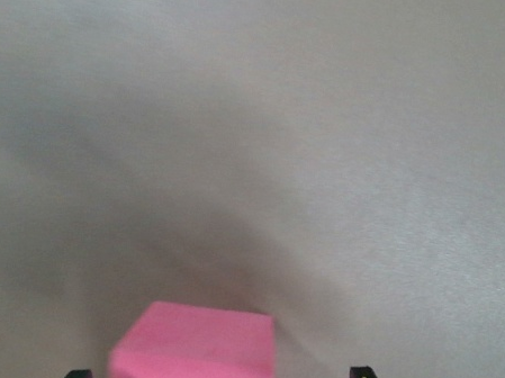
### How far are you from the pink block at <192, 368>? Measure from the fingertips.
The straight-line distance between the gripper tips and the pink block at <192, 368> is 1.9 cm.

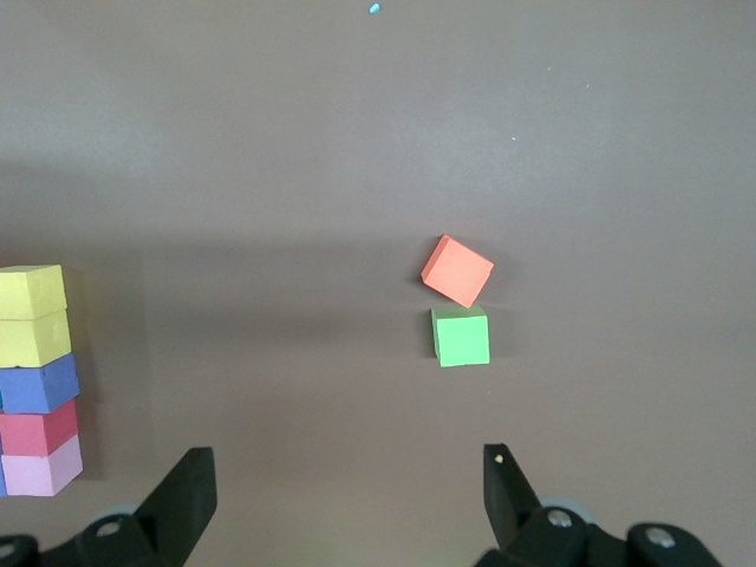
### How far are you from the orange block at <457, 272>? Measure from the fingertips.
The straight-line distance between the gripper tips and the orange block at <457, 272> is 37.6 cm.

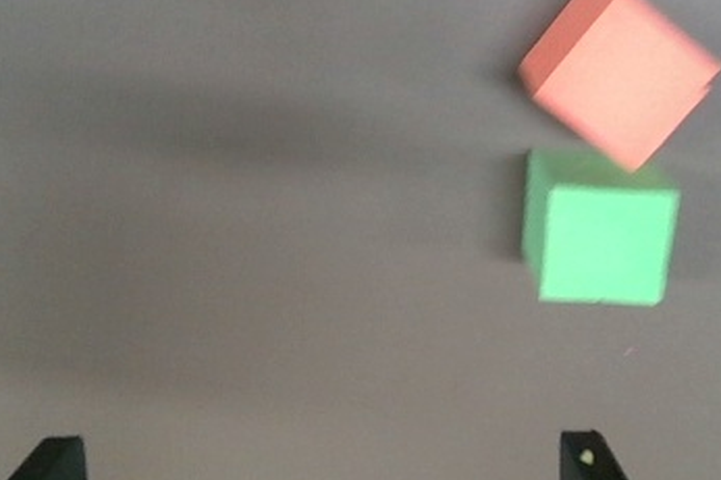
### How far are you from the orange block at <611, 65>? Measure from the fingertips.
The straight-line distance between the gripper tips and the orange block at <611, 65> is 23.6 cm.

